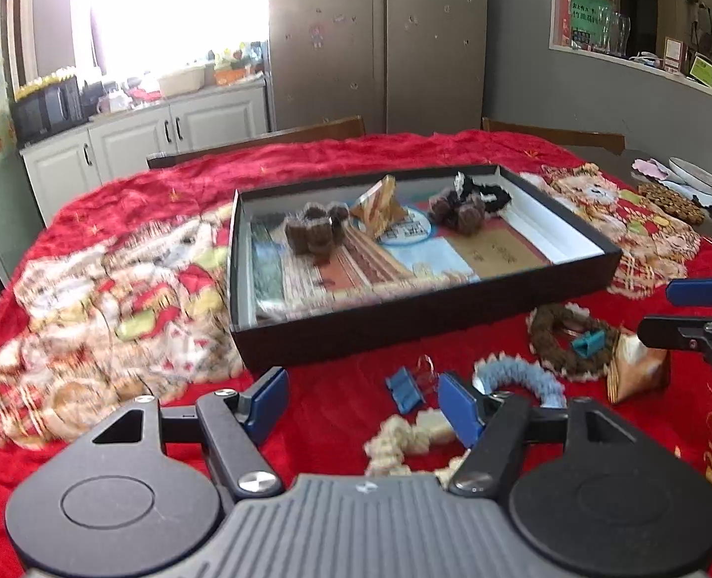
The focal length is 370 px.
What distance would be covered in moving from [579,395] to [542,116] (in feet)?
4.529

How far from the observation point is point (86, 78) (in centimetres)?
127.1

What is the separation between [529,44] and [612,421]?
5.199ft

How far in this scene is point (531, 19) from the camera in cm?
105.6

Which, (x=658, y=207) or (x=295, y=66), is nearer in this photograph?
(x=658, y=207)

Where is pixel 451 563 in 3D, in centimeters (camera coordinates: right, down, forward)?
(1.3, 3.9, 4.0)

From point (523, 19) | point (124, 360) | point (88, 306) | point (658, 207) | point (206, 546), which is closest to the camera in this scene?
point (206, 546)

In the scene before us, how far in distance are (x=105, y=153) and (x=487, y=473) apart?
77.41 inches

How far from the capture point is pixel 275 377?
0.424 feet

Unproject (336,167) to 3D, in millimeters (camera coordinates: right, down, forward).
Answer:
(-28, -168, 496)

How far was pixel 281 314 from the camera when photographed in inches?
10.36

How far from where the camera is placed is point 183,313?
0.269 meters

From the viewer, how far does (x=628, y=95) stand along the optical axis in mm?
796

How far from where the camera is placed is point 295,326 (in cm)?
21.4

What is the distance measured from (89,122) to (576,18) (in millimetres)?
2099

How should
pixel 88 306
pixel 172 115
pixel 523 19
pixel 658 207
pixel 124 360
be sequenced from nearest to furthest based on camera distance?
pixel 124 360
pixel 88 306
pixel 658 207
pixel 523 19
pixel 172 115

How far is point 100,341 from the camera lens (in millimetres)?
249

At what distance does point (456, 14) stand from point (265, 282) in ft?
4.927

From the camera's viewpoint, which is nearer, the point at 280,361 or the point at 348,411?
the point at 348,411

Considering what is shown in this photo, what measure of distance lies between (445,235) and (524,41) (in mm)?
1367

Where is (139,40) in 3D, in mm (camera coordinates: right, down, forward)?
(-1243, -1396, 1469)

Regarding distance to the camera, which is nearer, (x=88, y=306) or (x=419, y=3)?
(x=88, y=306)

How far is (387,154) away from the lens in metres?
0.556
